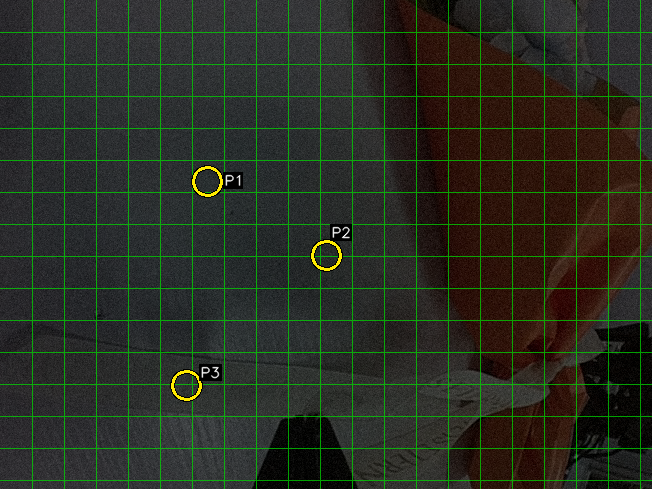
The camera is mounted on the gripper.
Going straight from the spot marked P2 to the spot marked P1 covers 2.4 in.
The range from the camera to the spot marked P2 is 6.5 in.
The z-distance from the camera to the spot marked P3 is 5.0 in.
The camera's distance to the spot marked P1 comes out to 5.1 in.
